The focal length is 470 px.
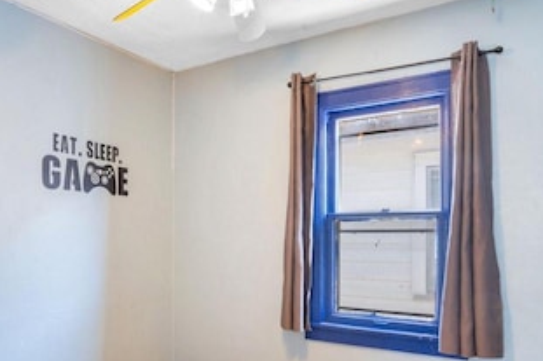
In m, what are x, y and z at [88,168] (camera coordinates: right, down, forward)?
(-1.30, -0.08, 3.16)

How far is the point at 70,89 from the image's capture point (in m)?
3.08

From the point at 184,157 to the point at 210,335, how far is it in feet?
4.90

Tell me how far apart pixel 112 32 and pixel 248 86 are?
3.49ft

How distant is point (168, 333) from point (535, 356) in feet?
8.42

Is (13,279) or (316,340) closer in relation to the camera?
(13,279)

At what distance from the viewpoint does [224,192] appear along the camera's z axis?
12.1 feet

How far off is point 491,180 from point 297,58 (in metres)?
1.54

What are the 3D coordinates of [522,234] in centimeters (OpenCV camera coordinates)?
(137, 32, 275)

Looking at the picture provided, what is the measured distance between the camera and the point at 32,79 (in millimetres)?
2830

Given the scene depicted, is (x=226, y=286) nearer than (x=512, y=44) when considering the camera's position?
No

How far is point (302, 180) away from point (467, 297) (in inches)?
49.0

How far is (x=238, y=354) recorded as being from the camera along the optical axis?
11.4 ft

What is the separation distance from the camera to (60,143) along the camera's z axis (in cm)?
295

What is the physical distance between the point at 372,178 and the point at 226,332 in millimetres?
1831

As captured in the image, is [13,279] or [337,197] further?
[337,197]

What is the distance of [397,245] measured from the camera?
11.0 ft

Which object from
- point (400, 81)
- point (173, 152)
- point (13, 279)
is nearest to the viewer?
point (13, 279)

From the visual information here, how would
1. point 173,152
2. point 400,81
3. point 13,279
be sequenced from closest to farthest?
1. point 13,279
2. point 400,81
3. point 173,152

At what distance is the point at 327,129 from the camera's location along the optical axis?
341 cm

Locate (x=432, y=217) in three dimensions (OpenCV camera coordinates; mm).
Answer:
(979, 251, 3050)

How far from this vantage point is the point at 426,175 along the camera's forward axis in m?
4.12

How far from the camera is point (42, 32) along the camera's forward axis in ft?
9.64
